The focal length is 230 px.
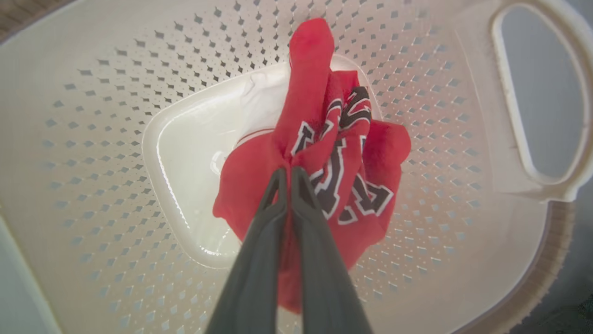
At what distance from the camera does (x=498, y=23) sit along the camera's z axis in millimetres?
125

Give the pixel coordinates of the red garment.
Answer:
[333,153]

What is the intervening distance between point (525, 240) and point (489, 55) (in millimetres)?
117

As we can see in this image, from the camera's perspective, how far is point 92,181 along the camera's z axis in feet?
0.534

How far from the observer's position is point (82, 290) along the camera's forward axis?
13.4 centimetres

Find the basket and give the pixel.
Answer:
(116, 115)

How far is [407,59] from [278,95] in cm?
12.3

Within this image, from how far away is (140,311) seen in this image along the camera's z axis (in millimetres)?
162

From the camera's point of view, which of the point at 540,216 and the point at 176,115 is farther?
the point at 176,115

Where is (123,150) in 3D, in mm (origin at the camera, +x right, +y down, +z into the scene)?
(-147, -9, 194)

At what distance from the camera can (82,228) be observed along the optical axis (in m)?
0.148

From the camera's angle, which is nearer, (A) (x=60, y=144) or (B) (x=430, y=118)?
(A) (x=60, y=144)

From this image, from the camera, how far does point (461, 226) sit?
0.177m

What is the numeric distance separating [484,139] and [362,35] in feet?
0.416

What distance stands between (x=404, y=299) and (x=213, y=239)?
0.199m

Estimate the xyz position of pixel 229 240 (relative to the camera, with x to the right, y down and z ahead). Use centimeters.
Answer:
(-7.4, 9.2, 26.2)

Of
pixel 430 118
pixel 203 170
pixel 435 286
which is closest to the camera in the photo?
pixel 435 286

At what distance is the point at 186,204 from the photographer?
254 millimetres

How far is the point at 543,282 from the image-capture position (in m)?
0.122
